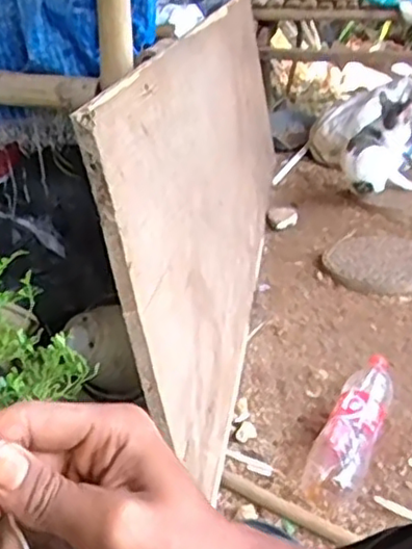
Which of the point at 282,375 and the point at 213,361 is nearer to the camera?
the point at 213,361

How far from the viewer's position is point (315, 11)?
7.653 feet

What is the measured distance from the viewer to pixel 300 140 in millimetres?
2759

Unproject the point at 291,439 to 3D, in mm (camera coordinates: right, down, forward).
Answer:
(148, 284, 1183)

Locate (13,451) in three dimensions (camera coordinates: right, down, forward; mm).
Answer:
(-73, 67, 266)

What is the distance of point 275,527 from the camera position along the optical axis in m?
0.997

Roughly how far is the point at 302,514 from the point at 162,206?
0.501 meters

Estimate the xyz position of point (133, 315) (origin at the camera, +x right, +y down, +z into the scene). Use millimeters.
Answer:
(-79, 45, 759)

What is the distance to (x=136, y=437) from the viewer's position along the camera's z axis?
11.16 inches

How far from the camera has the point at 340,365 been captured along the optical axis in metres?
1.339

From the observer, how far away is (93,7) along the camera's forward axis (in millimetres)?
1160

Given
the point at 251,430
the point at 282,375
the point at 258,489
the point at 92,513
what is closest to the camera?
the point at 92,513

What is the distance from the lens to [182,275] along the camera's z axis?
969 millimetres

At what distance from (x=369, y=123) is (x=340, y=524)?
147.9 centimetres

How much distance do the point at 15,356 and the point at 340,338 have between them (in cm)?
90.6

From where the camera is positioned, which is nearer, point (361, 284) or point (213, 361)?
point (213, 361)

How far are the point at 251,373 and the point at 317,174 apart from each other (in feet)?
4.074

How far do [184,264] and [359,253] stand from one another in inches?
32.08

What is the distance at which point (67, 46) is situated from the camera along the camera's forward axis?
1.222 meters

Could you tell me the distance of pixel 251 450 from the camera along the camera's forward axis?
1.161 metres

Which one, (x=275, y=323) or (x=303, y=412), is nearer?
(x=303, y=412)

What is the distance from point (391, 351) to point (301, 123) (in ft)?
5.471

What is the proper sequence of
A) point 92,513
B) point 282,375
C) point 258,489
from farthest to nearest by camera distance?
point 282,375 → point 258,489 → point 92,513
